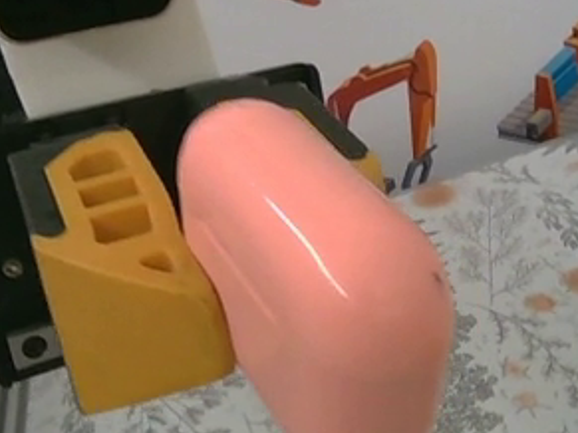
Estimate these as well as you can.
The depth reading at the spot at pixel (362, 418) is 10 centimeters.
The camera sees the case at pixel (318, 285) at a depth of 10 centimeters.
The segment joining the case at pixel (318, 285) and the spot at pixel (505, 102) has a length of 75 centimeters.
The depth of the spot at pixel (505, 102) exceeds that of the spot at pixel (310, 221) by 70 centimeters.
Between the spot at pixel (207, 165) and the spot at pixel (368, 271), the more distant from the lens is the spot at pixel (207, 165).
